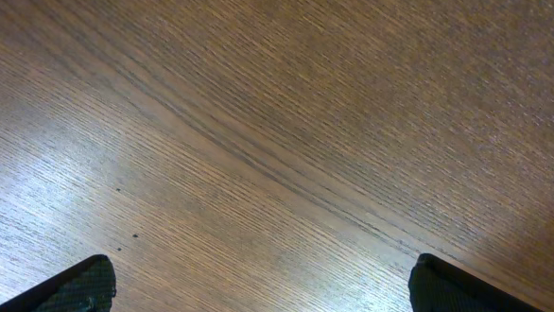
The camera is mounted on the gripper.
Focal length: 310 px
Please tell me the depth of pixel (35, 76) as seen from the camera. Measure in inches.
Pixel (35, 76) sits about 6.8 inches away.
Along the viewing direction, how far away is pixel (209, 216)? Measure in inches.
I'd say 7.5 inches.
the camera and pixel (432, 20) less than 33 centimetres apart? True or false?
True.
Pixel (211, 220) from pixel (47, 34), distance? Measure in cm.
They're about 14.1 centimetres apart.
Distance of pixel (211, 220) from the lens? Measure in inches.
Estimated at 7.6 inches.
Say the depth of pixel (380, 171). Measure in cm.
Its depth is about 17.6 centimetres.
